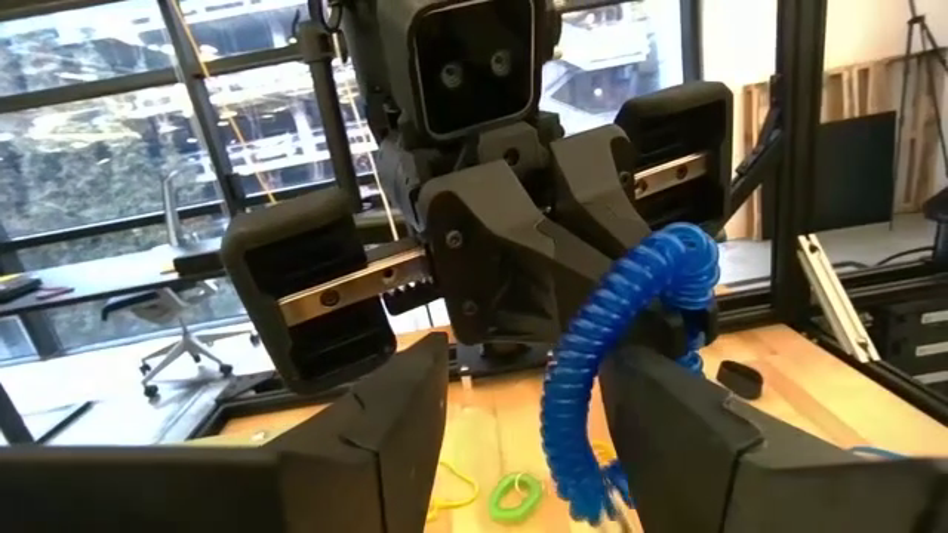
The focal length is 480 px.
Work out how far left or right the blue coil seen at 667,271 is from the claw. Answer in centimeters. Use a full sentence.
The left-right offset of the blue coil seen at 667,271 with respect to the end effector is 2.8 cm to the right.

